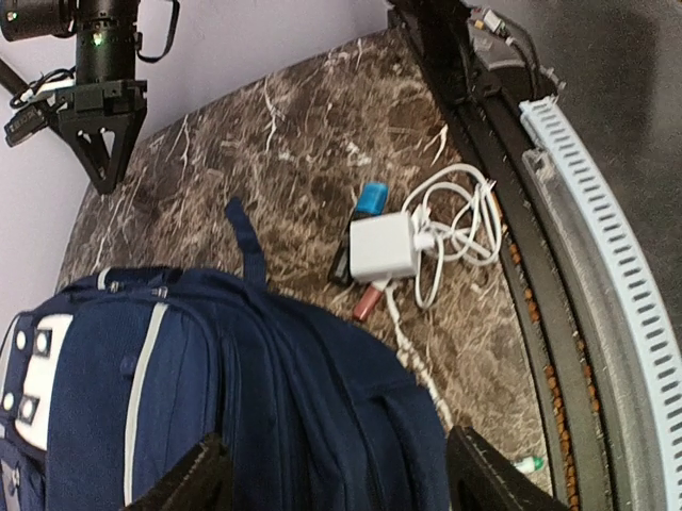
the spot at pixel <377, 87> depth estimate = 0.44 m
the spot at pixel <575, 129> / the spot at pixel <420, 363> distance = 0.29 m
estimated 3D distance, the spot at pixel <377, 87> to the spot at pixel <41, 104> = 0.39 m
point-to-point distance the spot at pixel <175, 444>–the spot at pixel <420, 331> = 0.20 m
depth margin the spot at pixel <420, 331> over the spot at pixel <175, 444> = 0.13 m
depth excess of the spot at pixel <575, 129> over the spot at pixel <41, 104> = 0.07 m
the spot at pixel <108, 17> distance from lens = 0.21 m
